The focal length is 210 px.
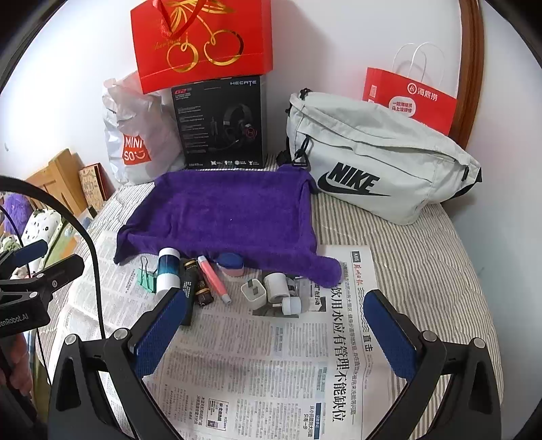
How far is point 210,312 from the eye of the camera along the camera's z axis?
0.253 m

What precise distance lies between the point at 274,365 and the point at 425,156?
0.385m

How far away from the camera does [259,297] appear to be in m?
0.243

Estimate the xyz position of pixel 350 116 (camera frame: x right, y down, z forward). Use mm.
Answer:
(138, -212, 329)

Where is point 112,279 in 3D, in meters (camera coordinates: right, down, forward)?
(-0.287, 0.086, 0.277)

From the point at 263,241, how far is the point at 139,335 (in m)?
0.275

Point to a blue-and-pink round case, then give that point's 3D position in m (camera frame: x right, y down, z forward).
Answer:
(231,266), at (-0.059, 0.047, 0.271)

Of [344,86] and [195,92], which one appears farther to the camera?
[344,86]

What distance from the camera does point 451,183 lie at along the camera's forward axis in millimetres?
276

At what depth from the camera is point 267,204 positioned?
398 mm

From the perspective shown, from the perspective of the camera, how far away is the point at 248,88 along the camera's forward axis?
35.7cm

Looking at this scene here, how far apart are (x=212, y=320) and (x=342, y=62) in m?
0.586

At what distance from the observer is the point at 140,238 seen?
11.74 inches

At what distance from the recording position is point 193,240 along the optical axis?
335 millimetres

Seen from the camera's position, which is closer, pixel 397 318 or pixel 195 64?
pixel 397 318

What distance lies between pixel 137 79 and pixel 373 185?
1.896ft

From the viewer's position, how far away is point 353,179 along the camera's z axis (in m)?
0.349

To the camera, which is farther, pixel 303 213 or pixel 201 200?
pixel 201 200
